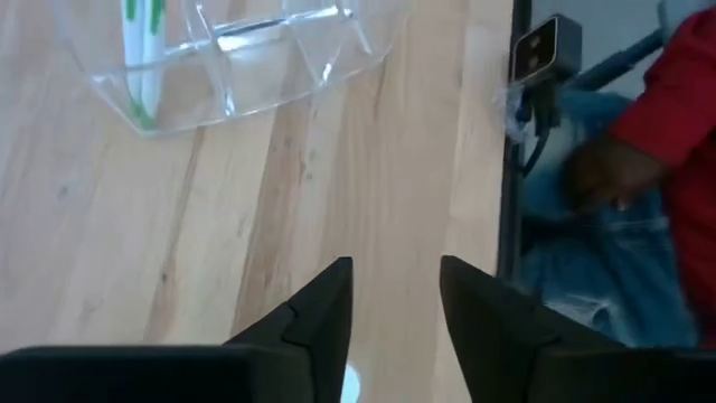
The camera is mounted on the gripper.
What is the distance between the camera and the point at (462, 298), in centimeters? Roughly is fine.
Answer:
9 centimeters.
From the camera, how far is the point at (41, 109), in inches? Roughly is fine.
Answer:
9 inches.
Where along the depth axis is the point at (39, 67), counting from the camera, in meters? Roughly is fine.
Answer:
0.22 meters.
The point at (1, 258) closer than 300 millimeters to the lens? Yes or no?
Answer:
Yes.
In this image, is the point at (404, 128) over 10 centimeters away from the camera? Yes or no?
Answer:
Yes.
